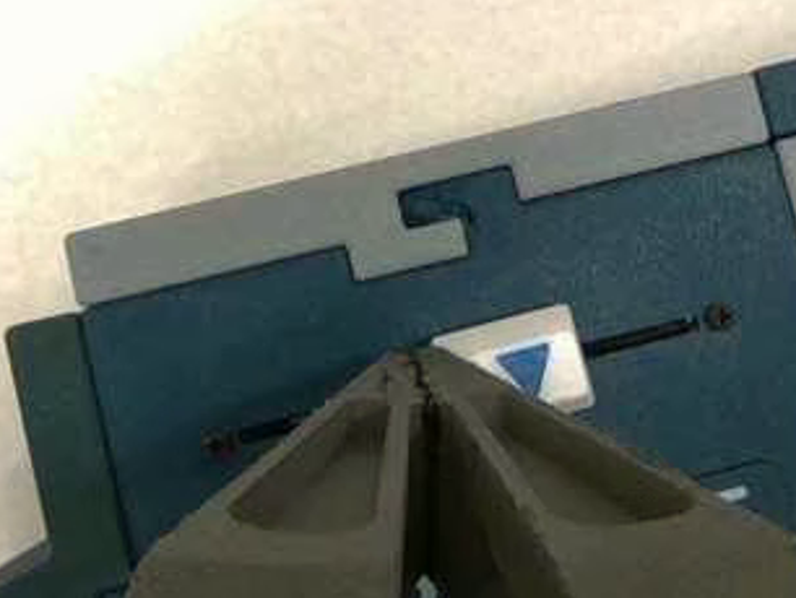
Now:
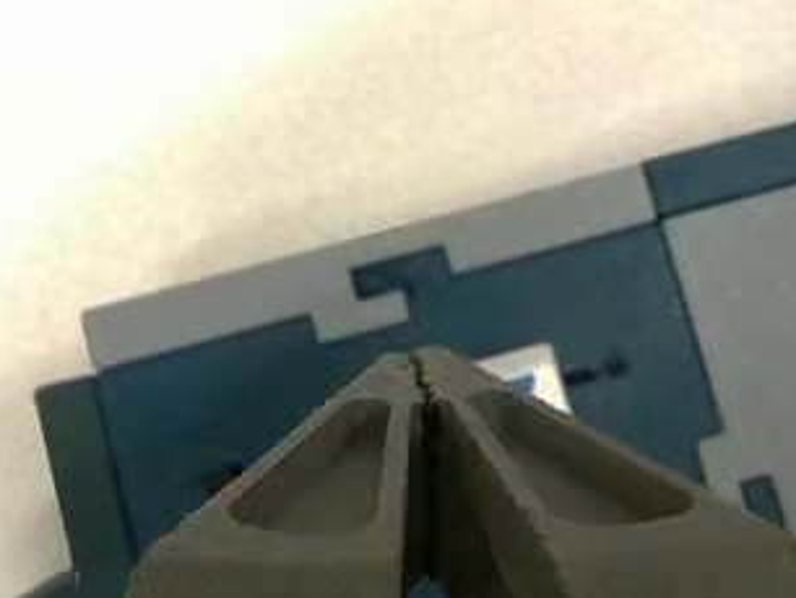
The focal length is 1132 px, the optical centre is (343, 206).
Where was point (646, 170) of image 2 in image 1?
[758, 80]
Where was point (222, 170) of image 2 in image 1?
[229, 84]
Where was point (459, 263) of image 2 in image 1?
[529, 187]
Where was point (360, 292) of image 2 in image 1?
[407, 219]
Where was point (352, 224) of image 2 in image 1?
[377, 150]
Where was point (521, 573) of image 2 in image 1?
on the gripper
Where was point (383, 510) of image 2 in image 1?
on the gripper
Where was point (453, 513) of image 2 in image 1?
on the gripper
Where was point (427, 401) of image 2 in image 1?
on the gripper
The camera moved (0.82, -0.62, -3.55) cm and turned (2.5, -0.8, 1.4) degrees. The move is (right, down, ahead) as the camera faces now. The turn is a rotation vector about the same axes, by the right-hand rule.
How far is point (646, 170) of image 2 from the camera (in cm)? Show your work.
Match in image 1: (758, 80)
Lens distortion: small
With the camera's turn undone = (758, 80) rotated by (-2.5, 0.8, -1.4) degrees = (772, 119)
Parallax in x = 772 − 646 = 126 px
Pixels from centre = 772 − 343 = 429 px
Depth = (focal length × move right − pixels from centre × move ahead) ÷ parallax = (1132 × 0.82 − 429 × (-3.55)) ÷ 126 = (928.24 − (-1522.95)) ÷ 126 = 2451.19 ÷ 126 = 19.5 cm
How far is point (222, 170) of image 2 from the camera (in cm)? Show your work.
Match in image 1: (229, 84)
Lens distortion: small
With the camera's turn undone = (229, 84) rotated by (-2.5, 0.8, -1.4) degrees = (243, 136)
Parallax in y = 136 − 170 = -34 px
Pixels from centre = 136 − 206 = -70 px
Depth = (focal length × move down − pixels from centre × move ahead) ÷ parallax = (1132 × (-0.62) − (-70) × (-3.55)) ÷ (-34) = (-701.84 − 248.5) ÷ (-34) = -950.34 ÷ (-34) = 28.0 cm
